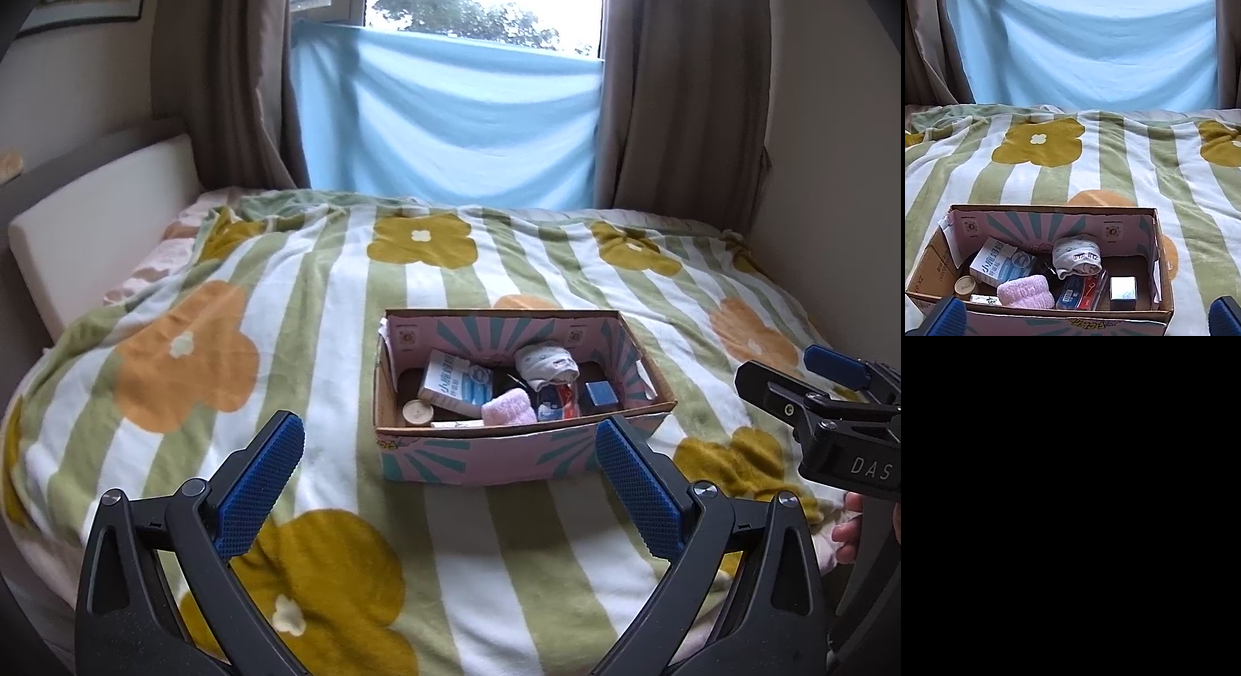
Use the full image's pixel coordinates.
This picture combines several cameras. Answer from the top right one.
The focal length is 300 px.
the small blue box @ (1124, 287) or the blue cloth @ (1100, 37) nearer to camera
The nearer one is the small blue box.
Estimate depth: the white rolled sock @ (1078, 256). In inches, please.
14.9 inches.
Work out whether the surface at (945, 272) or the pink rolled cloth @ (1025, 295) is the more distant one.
I'd go with the surface at (945, 272).
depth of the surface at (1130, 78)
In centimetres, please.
116.7 centimetres, roughly.
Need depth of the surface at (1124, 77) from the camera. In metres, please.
1.169 metres, roughly.
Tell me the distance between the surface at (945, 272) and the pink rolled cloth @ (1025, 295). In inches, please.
~5.6 inches
